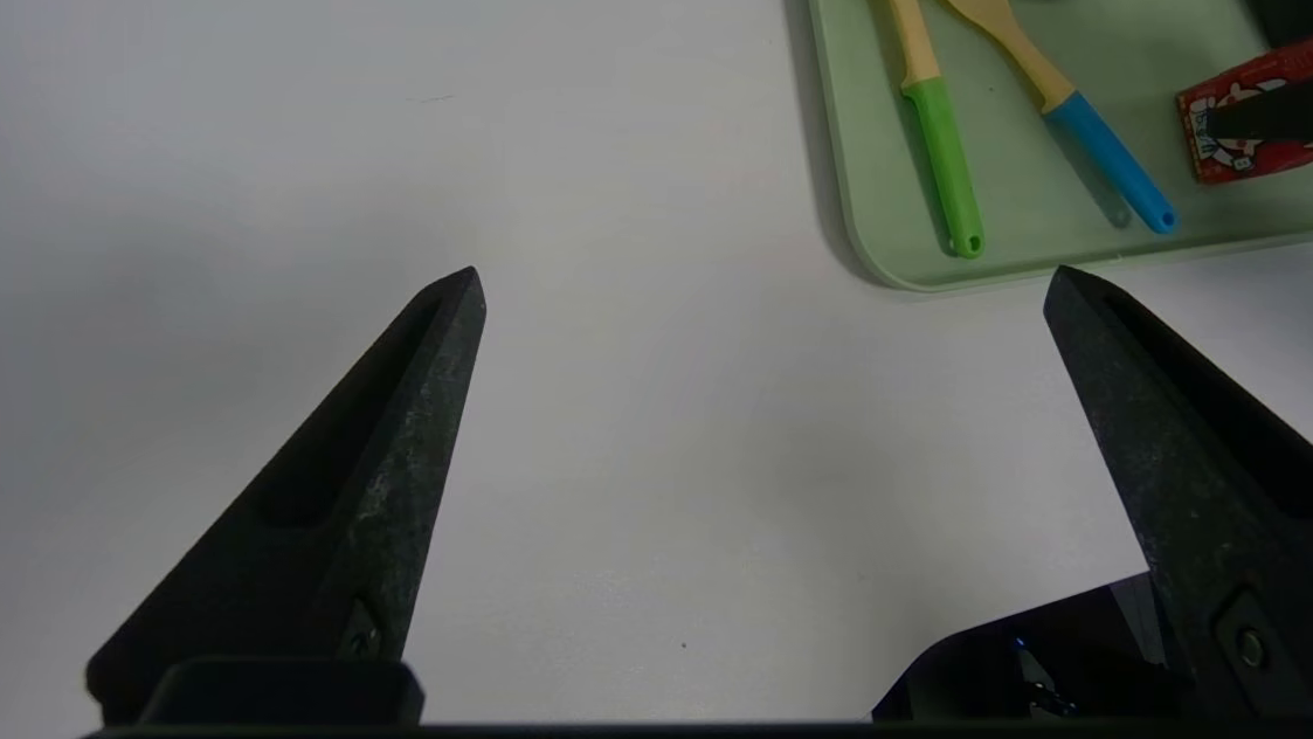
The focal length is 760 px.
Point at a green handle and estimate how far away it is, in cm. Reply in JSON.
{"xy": [925, 91], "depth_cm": 31.3}
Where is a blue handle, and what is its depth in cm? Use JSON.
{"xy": [1071, 115], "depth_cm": 33.5}
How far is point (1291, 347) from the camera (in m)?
0.38
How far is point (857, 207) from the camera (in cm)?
31.1
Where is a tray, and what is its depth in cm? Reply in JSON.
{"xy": [1144, 29], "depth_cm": 36.6}
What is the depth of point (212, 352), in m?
0.25
